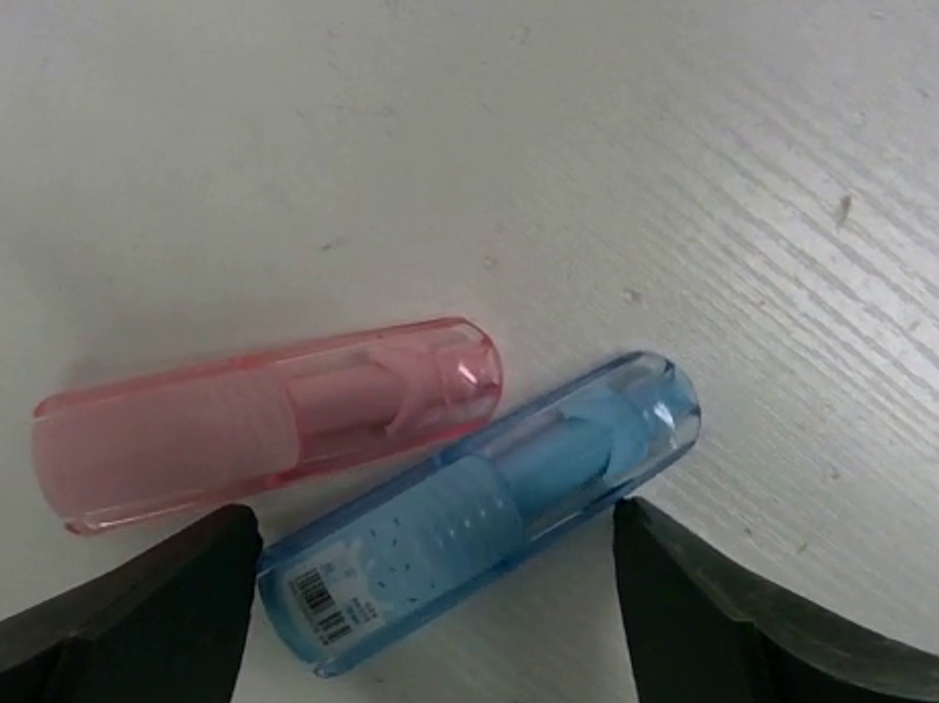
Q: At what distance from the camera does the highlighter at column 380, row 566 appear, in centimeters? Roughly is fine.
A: The highlighter at column 380, row 566 sits about 14 cm away.
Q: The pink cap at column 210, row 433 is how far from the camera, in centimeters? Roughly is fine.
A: Roughly 14 cm.
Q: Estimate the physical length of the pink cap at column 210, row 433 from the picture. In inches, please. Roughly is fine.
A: around 3 in
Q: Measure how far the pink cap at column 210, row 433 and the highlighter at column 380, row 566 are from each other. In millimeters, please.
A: Straight line: 38 mm.
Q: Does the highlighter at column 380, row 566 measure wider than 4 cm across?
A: no
